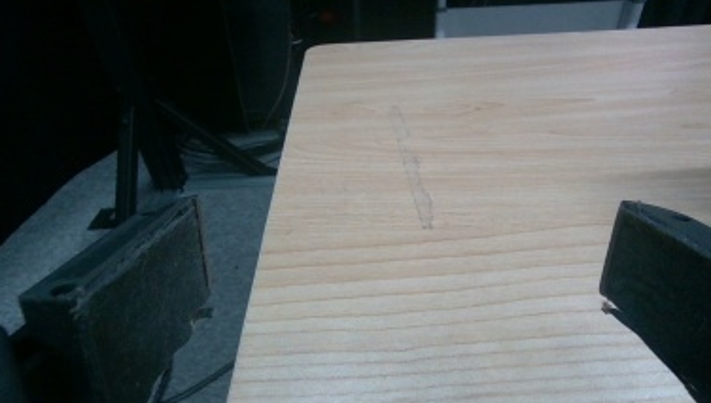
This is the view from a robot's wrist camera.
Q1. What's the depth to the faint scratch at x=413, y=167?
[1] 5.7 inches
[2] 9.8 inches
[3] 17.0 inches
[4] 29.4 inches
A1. [2] 9.8 inches

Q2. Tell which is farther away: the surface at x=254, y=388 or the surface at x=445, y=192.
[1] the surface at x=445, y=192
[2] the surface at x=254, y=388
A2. [1] the surface at x=445, y=192

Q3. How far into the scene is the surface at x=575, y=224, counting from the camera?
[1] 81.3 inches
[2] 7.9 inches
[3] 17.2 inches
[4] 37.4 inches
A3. [2] 7.9 inches

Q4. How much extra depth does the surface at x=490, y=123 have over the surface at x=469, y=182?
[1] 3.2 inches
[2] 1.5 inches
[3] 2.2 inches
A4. [3] 2.2 inches

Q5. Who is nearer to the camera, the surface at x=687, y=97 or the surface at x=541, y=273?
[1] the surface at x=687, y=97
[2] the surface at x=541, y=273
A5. [2] the surface at x=541, y=273

